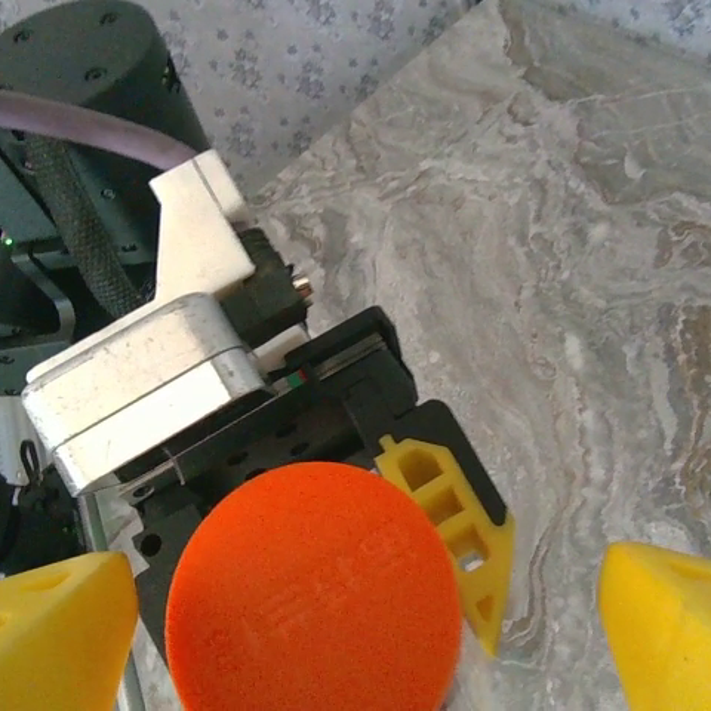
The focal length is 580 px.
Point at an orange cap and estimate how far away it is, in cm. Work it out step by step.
Pixel: (314, 596)
Opposite edges: (172, 586), (455, 586)
Span in pixels = 455 - 172 = 283 px
True span ≈ 4.7 cm
Distance from the camera = focal length · true span / span in pixels = 580 · 4.7 / 283 = 9.6 cm
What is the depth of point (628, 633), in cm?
8.5
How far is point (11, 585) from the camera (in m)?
0.077
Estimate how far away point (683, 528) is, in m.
0.359
